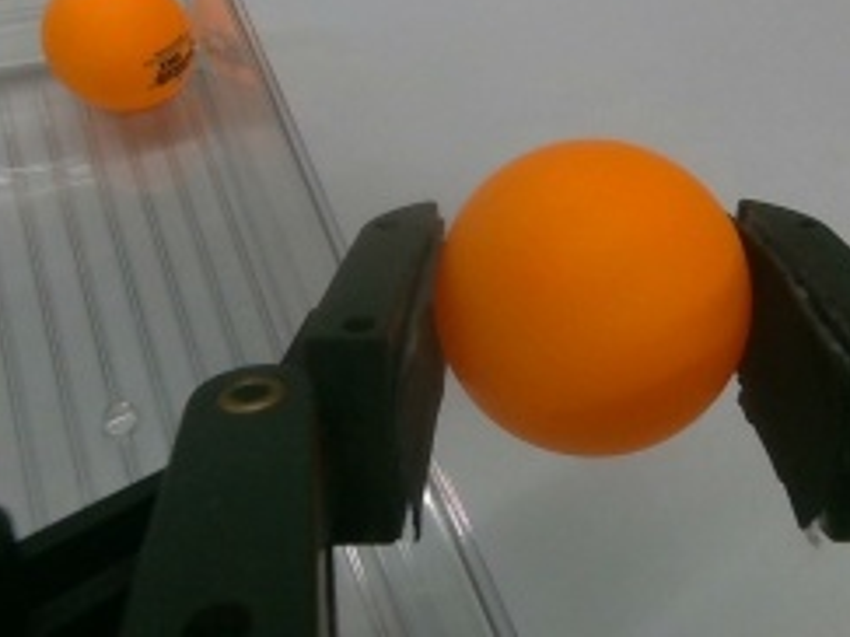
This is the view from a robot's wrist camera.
width check, the orange ball at (x=592, y=278) vs 7.5 cm: is it wider
(yes/no) No.
